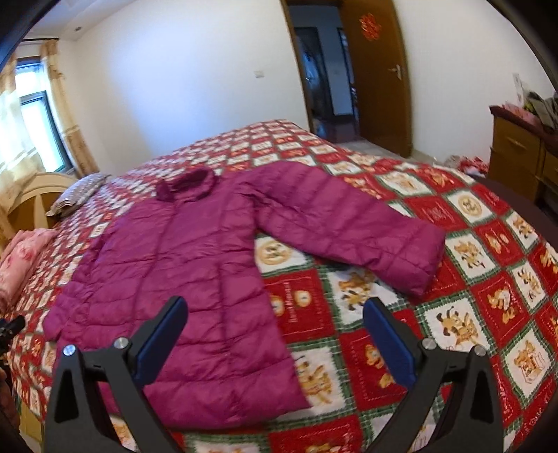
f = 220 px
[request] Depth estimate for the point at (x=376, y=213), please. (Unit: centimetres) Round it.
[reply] 29 cm.
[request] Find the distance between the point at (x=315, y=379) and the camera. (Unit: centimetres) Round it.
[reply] 18 cm.
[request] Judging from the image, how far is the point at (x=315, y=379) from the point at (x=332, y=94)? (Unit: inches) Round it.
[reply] 178 in.
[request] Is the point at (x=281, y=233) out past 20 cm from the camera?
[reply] Yes.
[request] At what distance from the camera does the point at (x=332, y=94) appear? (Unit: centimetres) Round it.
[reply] 340 cm.
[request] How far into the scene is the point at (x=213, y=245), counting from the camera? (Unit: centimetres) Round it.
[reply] 33 cm.
